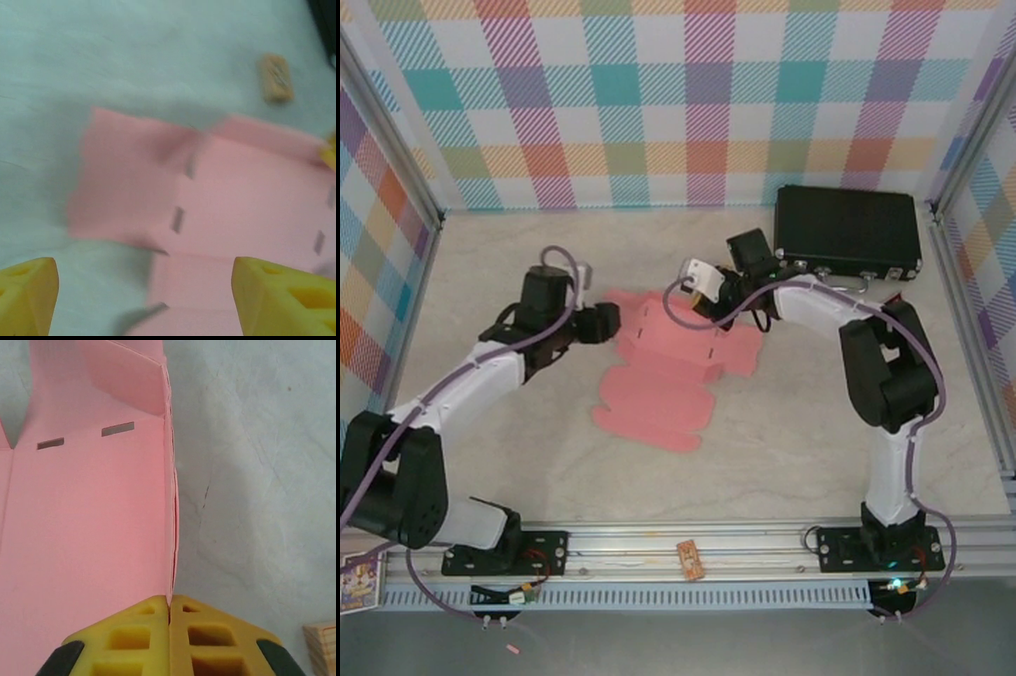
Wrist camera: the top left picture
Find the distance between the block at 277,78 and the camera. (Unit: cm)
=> 33.3 cm.
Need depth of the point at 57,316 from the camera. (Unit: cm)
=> 18.9 cm.
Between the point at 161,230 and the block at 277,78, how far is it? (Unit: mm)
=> 228 mm.
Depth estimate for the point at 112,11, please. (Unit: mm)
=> 303 mm.
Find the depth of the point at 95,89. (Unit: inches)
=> 10.3 in.
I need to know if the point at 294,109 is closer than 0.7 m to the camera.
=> Yes.
